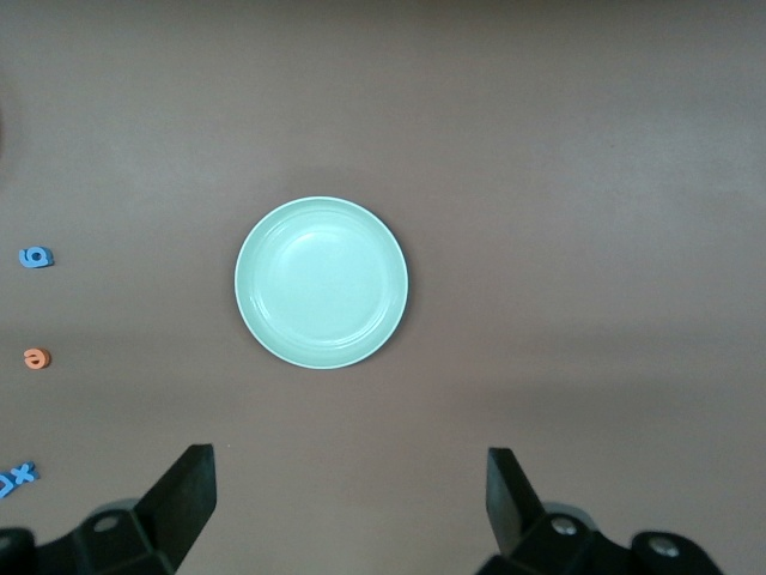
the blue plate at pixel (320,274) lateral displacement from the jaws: Left 6.3 cm
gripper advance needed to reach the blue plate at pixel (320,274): 39.1 cm
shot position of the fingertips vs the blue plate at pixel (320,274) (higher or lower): Lower
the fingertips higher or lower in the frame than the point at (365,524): Higher
